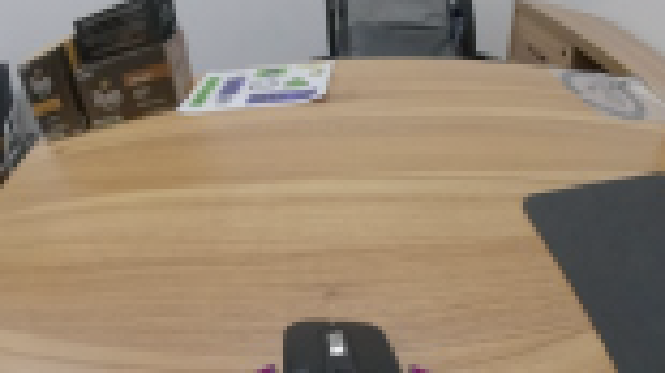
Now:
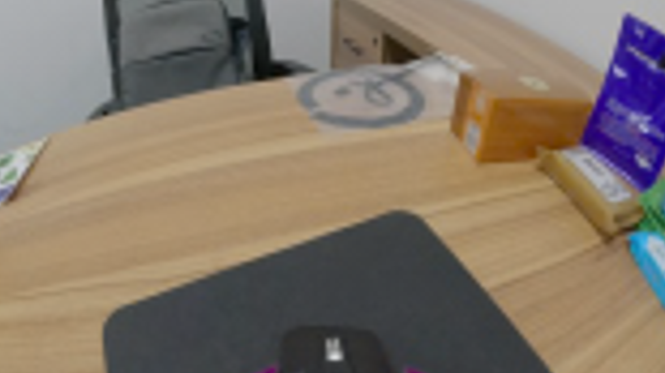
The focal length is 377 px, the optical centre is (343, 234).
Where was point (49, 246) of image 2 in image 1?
[418, 142]
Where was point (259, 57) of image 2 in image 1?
[467, 45]
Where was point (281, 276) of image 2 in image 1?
[624, 193]
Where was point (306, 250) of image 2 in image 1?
[630, 182]
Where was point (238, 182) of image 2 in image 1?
[565, 131]
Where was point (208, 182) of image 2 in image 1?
[543, 126]
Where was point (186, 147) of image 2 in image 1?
[507, 99]
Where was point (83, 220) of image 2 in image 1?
[447, 130]
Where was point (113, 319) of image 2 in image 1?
[529, 200]
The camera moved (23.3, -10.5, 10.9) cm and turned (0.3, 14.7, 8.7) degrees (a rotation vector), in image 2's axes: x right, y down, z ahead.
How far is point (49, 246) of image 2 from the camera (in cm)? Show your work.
Match in image 1: (418, 142)
Lens distortion: too large to triangulate
Depth ≈ 26.3 cm
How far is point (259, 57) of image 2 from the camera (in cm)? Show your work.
Match in image 1: (467, 45)
Lens distortion: too large to triangulate
Depth ≈ 87.2 cm
